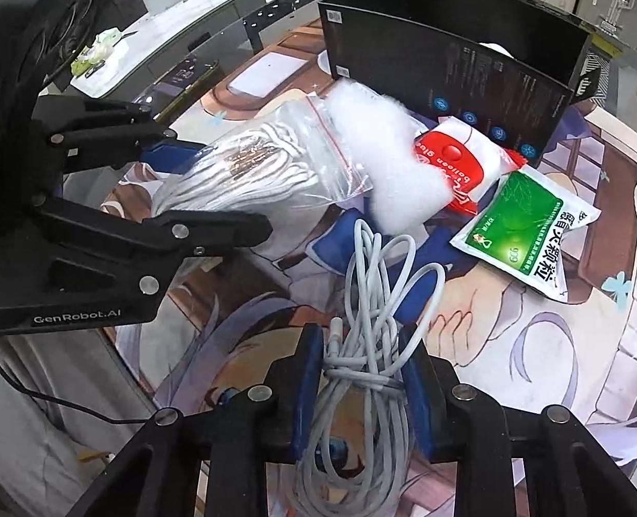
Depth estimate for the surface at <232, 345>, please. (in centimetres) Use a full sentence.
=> The scene depth at the surface at <232, 345> is 16 cm.
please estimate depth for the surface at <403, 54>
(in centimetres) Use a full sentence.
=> The depth of the surface at <403, 54> is 16 cm.
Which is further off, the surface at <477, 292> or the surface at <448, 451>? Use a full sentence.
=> From the camera's viewpoint, the farther of the surface at <477, 292> and the surface at <448, 451> is the surface at <477, 292>.
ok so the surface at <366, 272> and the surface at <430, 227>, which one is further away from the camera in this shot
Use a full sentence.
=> Measured from the camera, the farther of the surface at <366, 272> and the surface at <430, 227> is the surface at <430, 227>.
